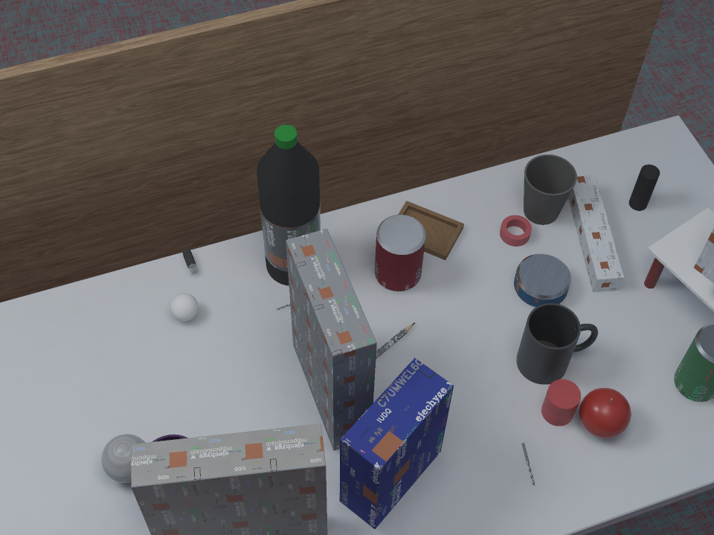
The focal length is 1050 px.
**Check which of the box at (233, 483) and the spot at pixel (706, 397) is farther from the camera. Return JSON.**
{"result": "spot at pixel (706, 397)"}

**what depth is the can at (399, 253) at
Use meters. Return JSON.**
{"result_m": 1.55}

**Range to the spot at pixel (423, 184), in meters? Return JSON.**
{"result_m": 2.02}

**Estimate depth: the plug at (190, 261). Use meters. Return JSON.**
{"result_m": 1.65}

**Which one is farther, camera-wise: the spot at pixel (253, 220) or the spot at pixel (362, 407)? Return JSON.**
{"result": "spot at pixel (253, 220)"}

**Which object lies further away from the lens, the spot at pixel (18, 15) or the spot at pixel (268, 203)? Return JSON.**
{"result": "spot at pixel (18, 15)"}

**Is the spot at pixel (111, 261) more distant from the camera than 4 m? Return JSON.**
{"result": false}

